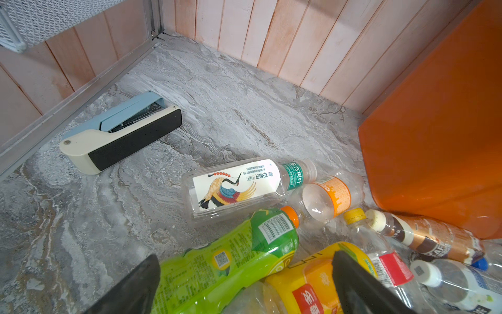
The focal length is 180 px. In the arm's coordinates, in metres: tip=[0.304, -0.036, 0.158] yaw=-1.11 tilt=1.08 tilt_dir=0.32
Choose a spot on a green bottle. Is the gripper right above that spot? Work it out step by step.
Green bottle: pixel (203, 277)
Spot straight below the gripper: (220, 276)
Offset right in the picture ≈ -0.017 m
Offset up in the picture ≈ -0.002 m
Picture right, in the arm's axes = (cos(yaw), sin(yaw)) = (cos(-1.11), sin(-1.11)) = (0.445, -0.896)
Picture up, in the arm's axes = (-sin(yaw), cos(yaw)) = (0.896, 0.445)
Move = offset right * picture right + offset up * picture up = -0.017 * (0.445, -0.896) + (-0.002) * (0.896, 0.445) = (-0.009, 0.014) m
Goal = tip + move = (0.304, -0.036) + (-0.009, 0.014) = (0.295, -0.022) m
Distance to move = sqrt((-0.009)^2 + 0.014^2) = 0.017 m
Lined up (within 0.02 m)? 0.017 < 0.02, so yes
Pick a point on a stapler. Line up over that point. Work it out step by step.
Stapler: pixel (107, 139)
Spot straight below the gripper: (220, 276)
Offset right in the picture ≈ -0.152 m
Offset up in the picture ≈ 0.139 m
Picture right, in the arm's axes = (cos(yaw), sin(yaw)) = (cos(-1.11), sin(-1.11)) = (0.445, -0.896)
Picture up, in the arm's axes = (-sin(yaw), cos(yaw)) = (0.896, 0.445)
Move = offset right * picture right + offset up * picture up = -0.152 * (0.445, -0.896) + 0.139 * (0.896, 0.445) = (0.057, 0.198) m
Goal = tip + move = (0.304, -0.036) + (0.057, 0.198) = (0.361, 0.162) m
Distance to move = sqrt(0.057^2 + 0.198^2) = 0.206 m
Lined up to begin with (within 0.02 m)? 0.206 >= 0.02, so no
